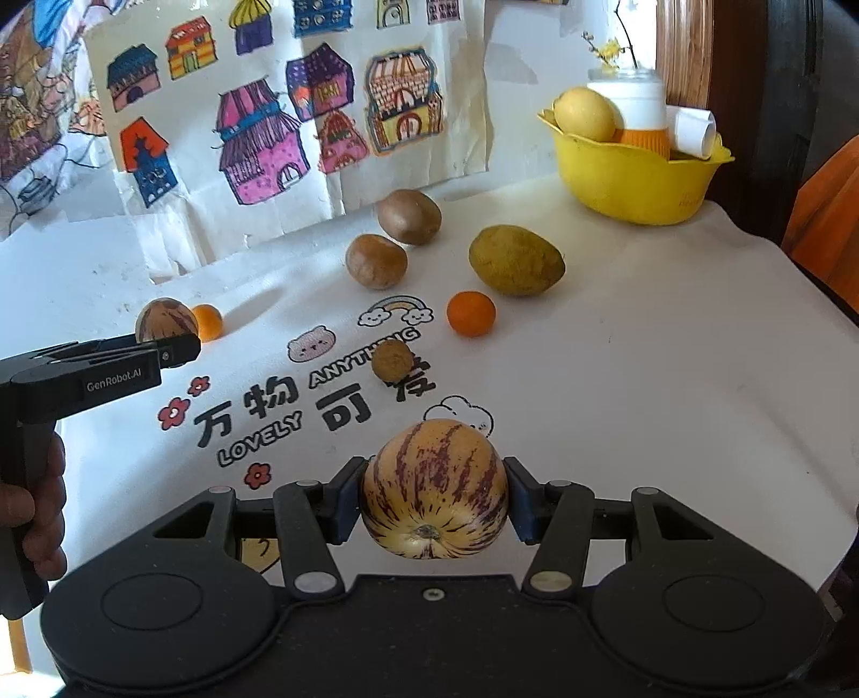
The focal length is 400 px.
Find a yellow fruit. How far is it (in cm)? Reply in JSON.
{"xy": [584, 114], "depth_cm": 28.5}
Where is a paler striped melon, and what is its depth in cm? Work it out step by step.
Position in the image: (434, 487)
Edges: (361, 489), (508, 489)
Span in the image = 508 − 361 = 147 px
True span ≈ 4.4 cm
Depth = focal length × true span ÷ span in the image = 400 × 4.4 ÷ 147 = 12.0 cm
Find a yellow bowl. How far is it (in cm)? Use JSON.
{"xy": [634, 177], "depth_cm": 30.4}
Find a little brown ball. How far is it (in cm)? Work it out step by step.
Position in the image: (393, 361)
Edges: (380, 342), (404, 380)
Span in the image = √((404 − 380)² + (380 − 342)²) = 45 px
True span ≈ 3.0 cm
Depth = focal length × true span ÷ span in the image = 400 × 3.0 ÷ 45 = 26.7 cm
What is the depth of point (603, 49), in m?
0.31
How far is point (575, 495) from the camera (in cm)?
8.8
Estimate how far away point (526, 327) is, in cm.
28.7
